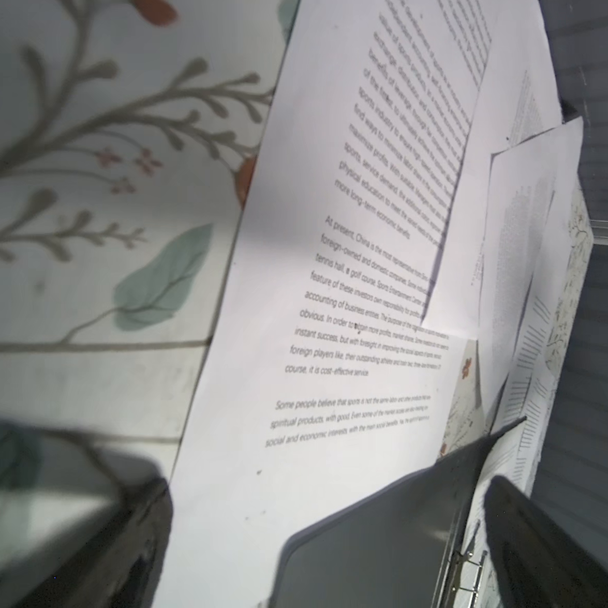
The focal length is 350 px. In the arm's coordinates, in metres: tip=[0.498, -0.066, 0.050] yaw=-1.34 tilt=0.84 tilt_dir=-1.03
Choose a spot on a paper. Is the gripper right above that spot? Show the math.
Paper: at (517, 110)
Spot straight below the gripper: (248, 443)
Error right in the picture ≈ 0.229 m
Error up in the picture ≈ 0.134 m
Picture right, in the arm's axes = (cos(yaw), sin(yaw)) = (cos(-1.34), sin(-1.34)) = (0.229, -0.973)
Picture up, in the arm's axes = (-sin(yaw), cos(yaw)) = (0.973, 0.229)
Move = error right × picture right + error up × picture up = 0.229 × (0.229, -0.973) + 0.134 × (0.973, 0.229) = (0.183, -0.192) m
Goal = tip + move = (0.498, -0.066) + (0.183, -0.192) = (0.681, -0.258) m
Distance to move = √(0.183² + (-0.192)²) = 0.265 m
Lined up (within 0.02 m)? 0.265 ≥ 0.02, so no
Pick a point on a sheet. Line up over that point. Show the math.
Sheet: at (534, 171)
Spot straight below the gripper: (248, 443)
Error right in the picture ≈ 0.298 m
Error up in the picture ≈ 0.101 m
Picture right, in the arm's axes = (cos(yaw), sin(yaw)) = (cos(-1.34), sin(-1.34)) = (0.229, -0.973)
Picture up, in the arm's axes = (-sin(yaw), cos(yaw)) = (0.973, 0.229)
Move = error right × picture right + error up × picture up = 0.298 × (0.229, -0.973) + 0.101 × (0.973, 0.229) = (0.167, -0.267) m
Goal = tip + move = (0.498, -0.066) + (0.167, -0.267) = (0.665, -0.333) m
Distance to move = √(0.167² + (-0.267)²) = 0.315 m
Lined up to begin with (within 0.02 m)? 0.315 ≥ 0.02, so no
